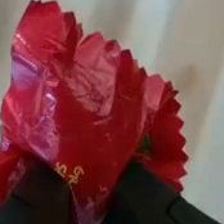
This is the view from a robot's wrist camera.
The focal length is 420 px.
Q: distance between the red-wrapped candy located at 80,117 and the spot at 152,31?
I'd say 18.0 cm.
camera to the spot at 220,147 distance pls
28.9 cm from the camera.
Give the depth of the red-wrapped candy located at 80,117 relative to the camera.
Depth: 8.8 cm.
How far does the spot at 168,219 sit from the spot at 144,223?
roughly 0.4 cm
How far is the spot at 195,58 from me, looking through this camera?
It's about 26.8 cm away.
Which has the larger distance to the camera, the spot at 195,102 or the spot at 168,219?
the spot at 195,102
